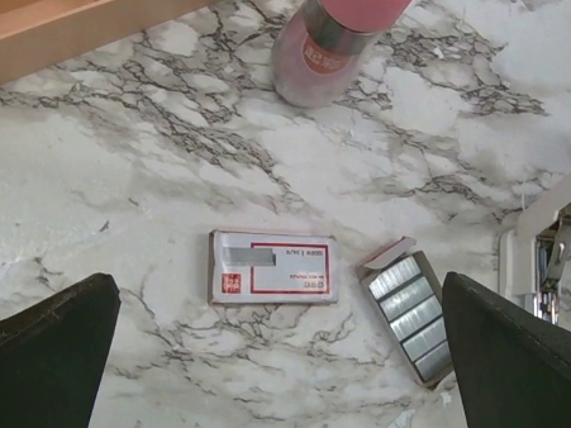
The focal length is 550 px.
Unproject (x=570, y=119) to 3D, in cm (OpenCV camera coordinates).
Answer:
(20.6, -6.8, 38.6)

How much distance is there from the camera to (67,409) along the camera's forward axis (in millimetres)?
117

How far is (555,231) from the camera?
311mm

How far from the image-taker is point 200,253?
0.299 metres

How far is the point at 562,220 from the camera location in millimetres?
307

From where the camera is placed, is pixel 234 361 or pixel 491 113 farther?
pixel 491 113

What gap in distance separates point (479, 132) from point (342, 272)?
0.139 m

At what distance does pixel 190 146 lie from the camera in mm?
310

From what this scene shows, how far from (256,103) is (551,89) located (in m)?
0.219

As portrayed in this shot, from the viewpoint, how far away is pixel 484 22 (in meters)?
0.383

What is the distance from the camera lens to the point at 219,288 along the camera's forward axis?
0.930ft

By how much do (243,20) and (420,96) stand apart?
0.404ft

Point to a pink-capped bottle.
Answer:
[352, 3]

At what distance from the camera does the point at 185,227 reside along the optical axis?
30.0 centimetres

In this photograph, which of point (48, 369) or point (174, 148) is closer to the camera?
point (48, 369)

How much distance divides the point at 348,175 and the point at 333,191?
0.015 m

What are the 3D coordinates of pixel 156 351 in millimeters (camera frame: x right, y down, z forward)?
(-66, 71, 283)

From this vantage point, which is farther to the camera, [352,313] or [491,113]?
[491,113]
